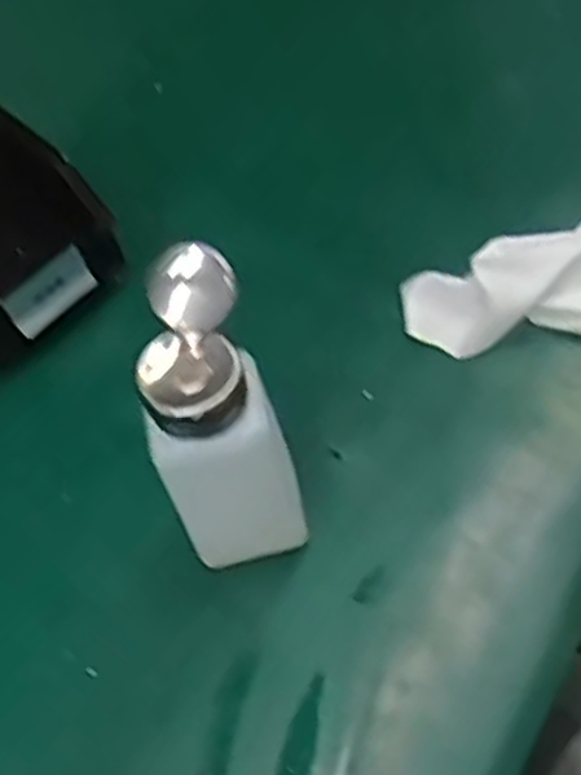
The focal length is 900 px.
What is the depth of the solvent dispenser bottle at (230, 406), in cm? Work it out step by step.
Endpoints: (162, 253), (256, 560)
True size: about 13.8 cm
Size in pixels = sqrt((256 - 162)^2 + (560 - 253)^2) = 321 px
Distance from the camera = focal length * true size / size in pixels = 900 * 13.8 / 321 = 38.7 cm
